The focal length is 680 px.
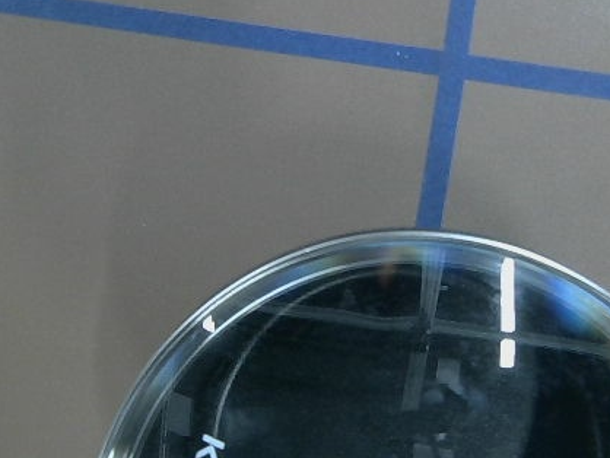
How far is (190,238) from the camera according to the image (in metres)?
0.274

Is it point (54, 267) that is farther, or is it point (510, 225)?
point (54, 267)

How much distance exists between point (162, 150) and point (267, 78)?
51 mm

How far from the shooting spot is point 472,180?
0.861 feet

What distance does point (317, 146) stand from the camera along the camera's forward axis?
27.0cm

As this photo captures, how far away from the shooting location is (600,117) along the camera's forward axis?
0.846ft

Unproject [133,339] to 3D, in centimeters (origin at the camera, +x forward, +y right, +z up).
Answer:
(27.5, -6.8, -4.4)

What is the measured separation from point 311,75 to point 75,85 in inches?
3.79

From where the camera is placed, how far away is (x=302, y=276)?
0.219m

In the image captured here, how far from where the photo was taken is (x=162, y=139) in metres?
0.278

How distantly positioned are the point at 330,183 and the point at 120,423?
11.8cm

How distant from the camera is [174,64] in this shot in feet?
0.915

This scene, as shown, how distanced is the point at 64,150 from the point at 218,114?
64mm

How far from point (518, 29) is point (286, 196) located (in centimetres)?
11.2

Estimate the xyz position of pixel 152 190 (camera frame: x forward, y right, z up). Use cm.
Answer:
(27.7, -6.1, 1.5)

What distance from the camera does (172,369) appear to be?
0.714 feet

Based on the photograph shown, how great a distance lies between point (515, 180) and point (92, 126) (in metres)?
0.170

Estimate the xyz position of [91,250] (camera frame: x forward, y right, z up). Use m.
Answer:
(0.279, -0.086, -0.009)

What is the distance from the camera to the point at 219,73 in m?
0.276

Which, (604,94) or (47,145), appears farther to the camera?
(47,145)
